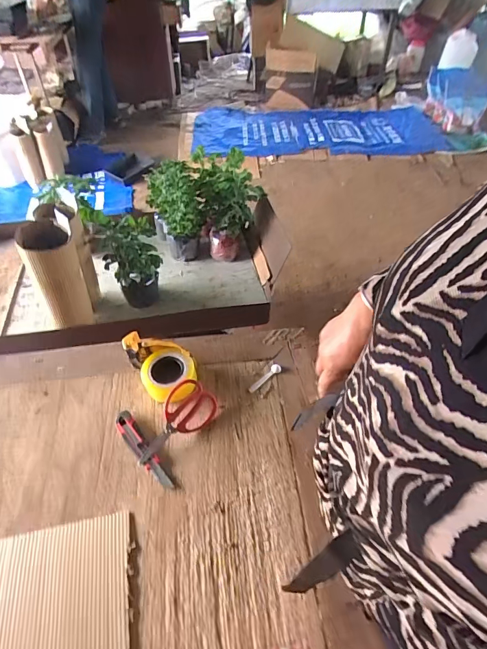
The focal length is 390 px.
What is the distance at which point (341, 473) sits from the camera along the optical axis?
1.196ft

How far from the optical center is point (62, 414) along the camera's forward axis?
0.798 m

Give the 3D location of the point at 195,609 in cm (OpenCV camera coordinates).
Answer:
(-7.4, 44.2, 58.4)

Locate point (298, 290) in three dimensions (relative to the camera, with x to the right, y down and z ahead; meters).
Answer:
(0.279, -0.174, 2.013)

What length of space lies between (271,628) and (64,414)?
0.548 meters

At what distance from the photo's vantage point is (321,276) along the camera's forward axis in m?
2.075

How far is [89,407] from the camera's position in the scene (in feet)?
2.631

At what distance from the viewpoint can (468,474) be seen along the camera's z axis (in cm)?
19.9

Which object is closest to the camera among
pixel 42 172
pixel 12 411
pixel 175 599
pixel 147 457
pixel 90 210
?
pixel 175 599

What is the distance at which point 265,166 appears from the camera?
2628 millimetres

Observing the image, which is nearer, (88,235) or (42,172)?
(88,235)

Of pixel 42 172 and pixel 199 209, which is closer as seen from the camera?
pixel 199 209

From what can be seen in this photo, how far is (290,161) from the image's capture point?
2675mm

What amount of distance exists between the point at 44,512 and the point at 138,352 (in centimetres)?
34.4

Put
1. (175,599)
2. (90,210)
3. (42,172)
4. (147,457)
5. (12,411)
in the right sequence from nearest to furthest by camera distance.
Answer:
(175,599) < (147,457) < (12,411) < (90,210) < (42,172)

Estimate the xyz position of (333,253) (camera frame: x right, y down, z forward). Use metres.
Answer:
(0.498, -0.393, 2.184)

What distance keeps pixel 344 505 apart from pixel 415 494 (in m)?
0.177

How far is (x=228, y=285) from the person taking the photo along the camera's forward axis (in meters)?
1.354

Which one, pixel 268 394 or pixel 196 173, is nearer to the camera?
pixel 268 394

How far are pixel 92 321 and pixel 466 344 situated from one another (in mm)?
1136

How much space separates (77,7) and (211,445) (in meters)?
2.437

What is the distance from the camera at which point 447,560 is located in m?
0.201

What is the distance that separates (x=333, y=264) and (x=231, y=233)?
37.86 inches
